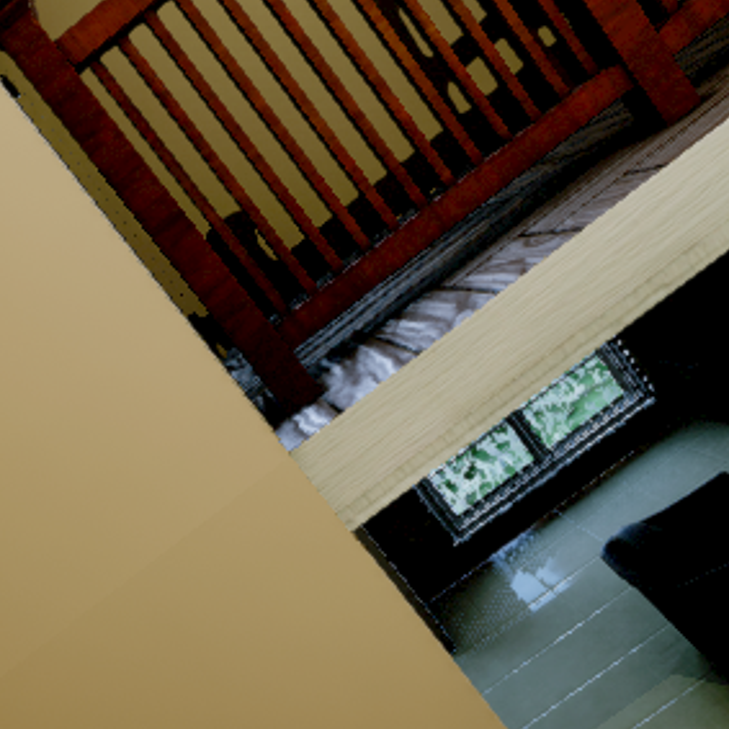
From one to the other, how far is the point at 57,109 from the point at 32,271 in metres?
0.42

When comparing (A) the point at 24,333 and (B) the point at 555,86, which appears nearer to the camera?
(A) the point at 24,333

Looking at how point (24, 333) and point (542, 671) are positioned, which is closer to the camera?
point (24, 333)

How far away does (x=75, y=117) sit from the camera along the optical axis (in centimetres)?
165

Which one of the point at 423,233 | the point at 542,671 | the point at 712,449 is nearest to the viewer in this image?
the point at 423,233

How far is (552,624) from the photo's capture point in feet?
19.4

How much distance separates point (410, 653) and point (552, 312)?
2.34ft

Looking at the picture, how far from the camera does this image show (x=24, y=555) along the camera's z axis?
1.47 meters

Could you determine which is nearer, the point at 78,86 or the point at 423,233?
the point at 78,86

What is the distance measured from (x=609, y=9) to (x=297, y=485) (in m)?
1.18

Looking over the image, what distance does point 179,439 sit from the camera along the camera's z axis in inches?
59.7

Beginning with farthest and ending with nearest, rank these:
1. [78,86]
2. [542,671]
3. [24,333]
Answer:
[542,671], [78,86], [24,333]

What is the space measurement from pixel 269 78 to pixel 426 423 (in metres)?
2.33

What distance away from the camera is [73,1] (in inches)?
129

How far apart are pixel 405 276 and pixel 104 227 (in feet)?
3.60

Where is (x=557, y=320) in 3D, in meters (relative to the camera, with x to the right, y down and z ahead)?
(0.34, -0.08, 1.66)

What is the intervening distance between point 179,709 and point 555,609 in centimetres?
485

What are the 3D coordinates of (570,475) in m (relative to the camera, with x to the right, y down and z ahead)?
(1.58, 0.92, 7.18)

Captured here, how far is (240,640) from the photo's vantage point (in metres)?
1.59

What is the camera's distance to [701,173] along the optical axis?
5.55 ft

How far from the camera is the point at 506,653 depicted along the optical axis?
5.91 metres

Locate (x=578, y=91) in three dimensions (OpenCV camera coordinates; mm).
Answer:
(424, -571, 1893)

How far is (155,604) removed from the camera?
154 centimetres
